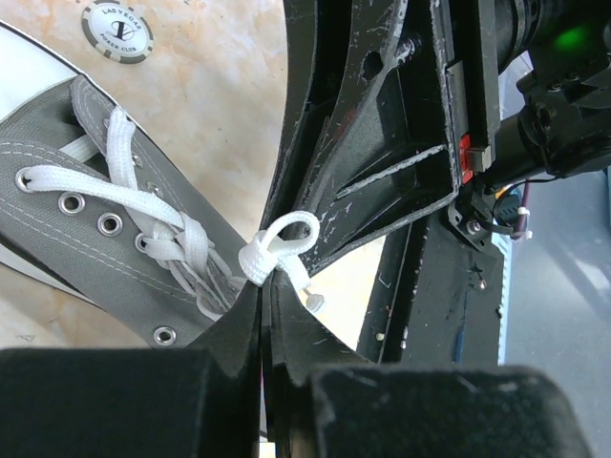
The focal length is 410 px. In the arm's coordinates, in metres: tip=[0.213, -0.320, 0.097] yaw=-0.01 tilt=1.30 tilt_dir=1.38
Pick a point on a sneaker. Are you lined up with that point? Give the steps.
Sneaker: at (28, 164)
Where the gripper would land, going straight down: (269, 282)
Error right in the image: about -0.082 m
Error up in the image: about 0.040 m
Image right, in the arm's axes = (cos(yaw), sin(yaw)) = (cos(-0.01), sin(-0.01)) = (1.000, -0.010)
Image up, in the arm's axes = (-sin(yaw), cos(yaw)) = (0.010, 1.000)
Move = error right * image right + error up * image up = -0.082 * (1.000, -0.010) + 0.040 * (0.010, 1.000) = (-0.082, 0.041) m
Target = tip + move = (0.213, -0.320) + (-0.082, 0.041) = (0.131, -0.279) m
Distance to move = sqrt((-0.082)^2 + 0.041^2) = 0.092 m
Lined up (within 0.02 m)? 0.092 >= 0.02, so no
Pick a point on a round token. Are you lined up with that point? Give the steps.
Round token: at (117, 32)
Where the gripper would land, going straight down: (269, 282)
Error right in the image: about -0.057 m
Error up in the image: about 0.155 m
Image right, in the arm's axes = (cos(yaw), sin(yaw)) = (cos(-0.01), sin(-0.01)) = (1.000, -0.010)
Image up, in the arm's axes = (-sin(yaw), cos(yaw)) = (0.010, 1.000)
Move = error right * image right + error up * image up = -0.057 * (1.000, -0.010) + 0.155 * (0.010, 1.000) = (-0.055, 0.156) m
Target = tip + move = (0.213, -0.320) + (-0.055, 0.156) = (0.158, -0.164) m
Distance to move = sqrt((-0.055)^2 + 0.156^2) = 0.165 m
Lined up (within 0.02 m)? 0.165 >= 0.02, so no
